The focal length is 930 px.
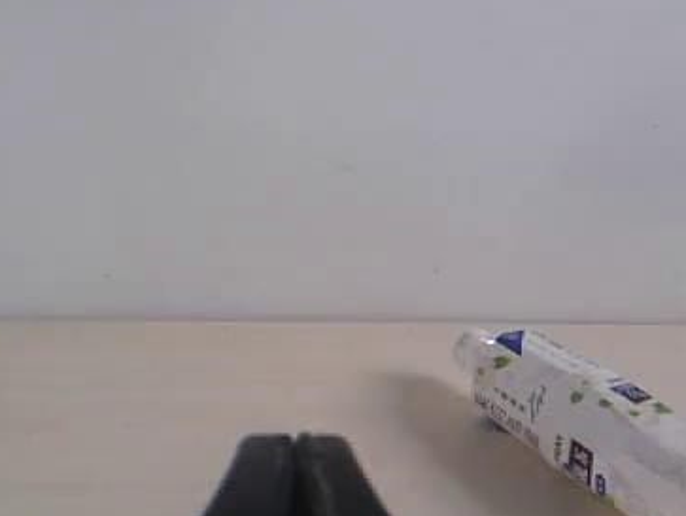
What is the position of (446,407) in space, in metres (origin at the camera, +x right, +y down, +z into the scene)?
(0.066, 0.095, 0.597)

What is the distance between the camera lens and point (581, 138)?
2.215ft

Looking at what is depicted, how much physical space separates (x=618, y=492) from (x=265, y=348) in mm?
286

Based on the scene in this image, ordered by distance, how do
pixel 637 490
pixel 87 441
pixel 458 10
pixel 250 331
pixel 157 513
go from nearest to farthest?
pixel 637 490
pixel 157 513
pixel 87 441
pixel 458 10
pixel 250 331

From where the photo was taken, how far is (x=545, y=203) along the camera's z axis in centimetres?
69.4

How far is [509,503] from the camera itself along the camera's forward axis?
1.658 feet

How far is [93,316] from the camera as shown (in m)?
0.683

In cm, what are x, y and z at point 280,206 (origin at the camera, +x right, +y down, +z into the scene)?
(-4.5, -3.7, 66.5)

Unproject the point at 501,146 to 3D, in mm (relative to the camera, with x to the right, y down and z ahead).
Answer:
(113, -79, 669)

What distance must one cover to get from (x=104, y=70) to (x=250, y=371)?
0.221m

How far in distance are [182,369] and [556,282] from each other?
297 millimetres

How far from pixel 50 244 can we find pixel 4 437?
0.169 m

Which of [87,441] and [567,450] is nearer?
[567,450]

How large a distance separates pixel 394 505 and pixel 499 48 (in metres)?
0.317

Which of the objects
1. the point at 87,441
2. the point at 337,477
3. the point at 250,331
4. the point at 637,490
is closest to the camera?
the point at 337,477

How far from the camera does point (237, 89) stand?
0.622 metres

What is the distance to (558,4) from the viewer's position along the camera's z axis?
629mm

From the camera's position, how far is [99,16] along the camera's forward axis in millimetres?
588

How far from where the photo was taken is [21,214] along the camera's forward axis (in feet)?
2.101

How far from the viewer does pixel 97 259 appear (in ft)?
2.177

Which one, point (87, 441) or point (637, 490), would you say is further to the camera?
point (87, 441)

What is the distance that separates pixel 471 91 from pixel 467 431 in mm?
233
